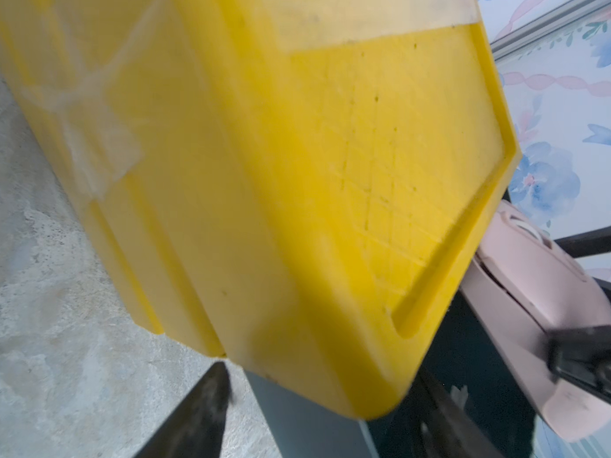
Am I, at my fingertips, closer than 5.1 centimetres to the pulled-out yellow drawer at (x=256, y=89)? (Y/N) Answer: N
